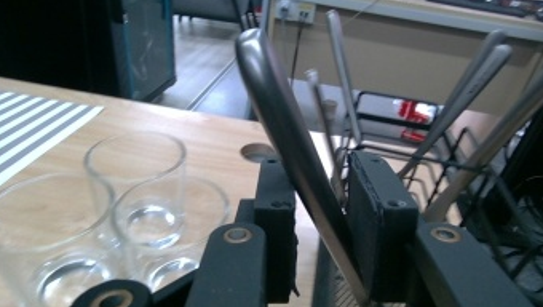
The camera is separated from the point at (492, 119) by 1644 mm.
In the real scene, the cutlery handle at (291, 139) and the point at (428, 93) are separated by 1701 mm, point to point.
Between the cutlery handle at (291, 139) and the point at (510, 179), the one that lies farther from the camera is the point at (510, 179).
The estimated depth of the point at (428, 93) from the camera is 1585 mm.
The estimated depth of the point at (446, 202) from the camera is 202 mm.
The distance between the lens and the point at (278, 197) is 79 mm.
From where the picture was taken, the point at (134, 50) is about 1678 mm away.
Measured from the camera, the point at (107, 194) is 241 mm away.
